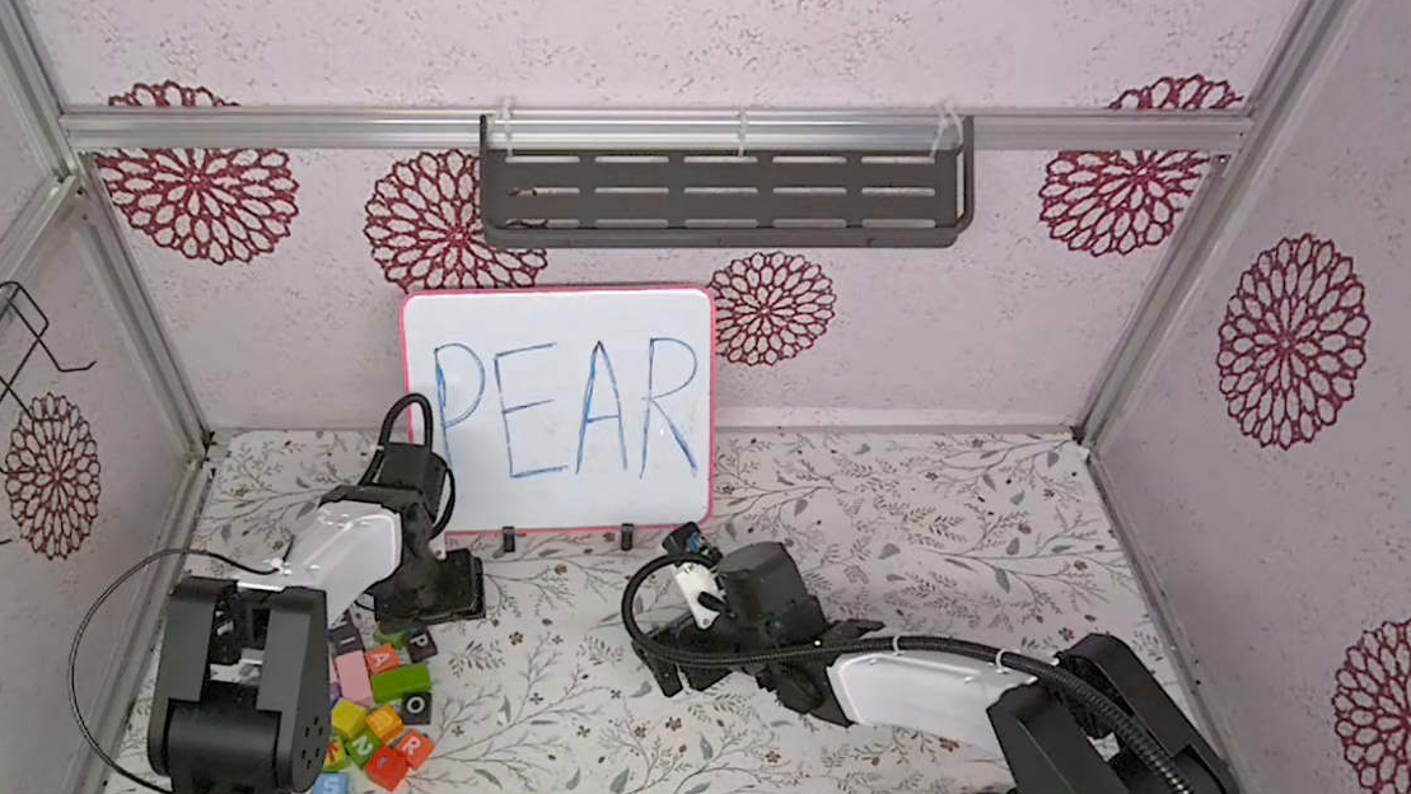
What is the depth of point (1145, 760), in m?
0.536
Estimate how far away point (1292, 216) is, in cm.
93.2
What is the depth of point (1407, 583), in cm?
80.6
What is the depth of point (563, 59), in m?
0.912
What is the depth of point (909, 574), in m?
1.105
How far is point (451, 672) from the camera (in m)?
1.017
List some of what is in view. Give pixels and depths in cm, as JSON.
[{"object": "pink framed whiteboard", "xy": [549, 411], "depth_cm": 107.0}, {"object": "long green block", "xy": [389, 686], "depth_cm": 99.5}]
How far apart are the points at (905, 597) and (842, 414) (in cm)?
30.9
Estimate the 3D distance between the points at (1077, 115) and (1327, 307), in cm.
29.7
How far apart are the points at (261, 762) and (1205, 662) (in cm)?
102.3
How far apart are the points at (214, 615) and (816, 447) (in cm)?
84.8
